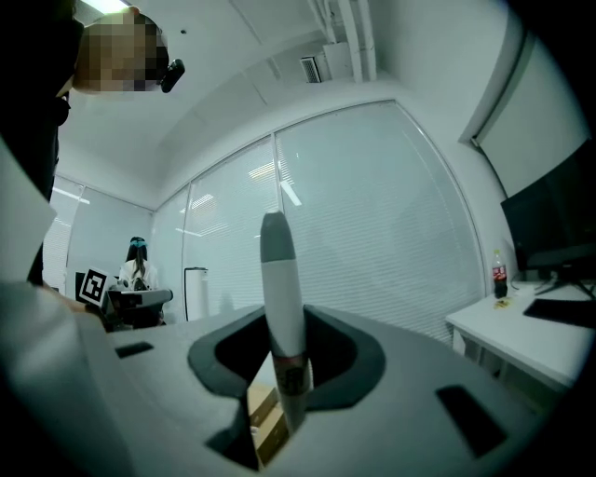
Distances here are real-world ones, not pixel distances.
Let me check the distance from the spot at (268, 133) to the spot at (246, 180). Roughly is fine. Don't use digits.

Five hundred one millimetres

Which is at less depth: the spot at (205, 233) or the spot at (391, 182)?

The spot at (391, 182)

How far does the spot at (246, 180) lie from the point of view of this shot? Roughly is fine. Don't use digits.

One thousand ninety-four millimetres

